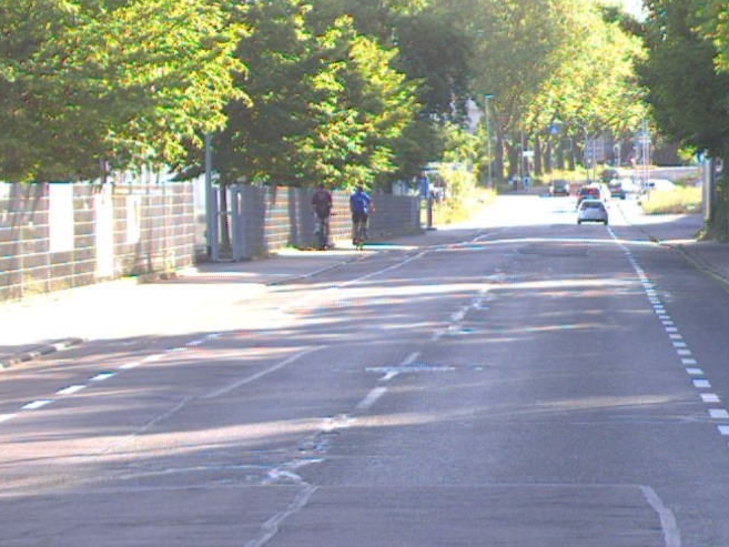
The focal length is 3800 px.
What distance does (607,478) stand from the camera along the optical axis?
20566 mm

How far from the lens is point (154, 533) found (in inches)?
684

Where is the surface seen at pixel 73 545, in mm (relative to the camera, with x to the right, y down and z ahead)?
(-1278, 1193, 16903)

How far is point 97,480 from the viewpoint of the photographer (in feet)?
69.4

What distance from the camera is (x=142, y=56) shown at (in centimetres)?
5870

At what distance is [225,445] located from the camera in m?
24.2

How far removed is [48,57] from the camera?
2224 inches

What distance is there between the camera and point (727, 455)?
2261 centimetres

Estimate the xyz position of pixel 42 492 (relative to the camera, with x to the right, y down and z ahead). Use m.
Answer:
(-1.71, 1.15, 20.41)

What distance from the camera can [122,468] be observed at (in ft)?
72.2

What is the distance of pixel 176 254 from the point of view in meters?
67.5
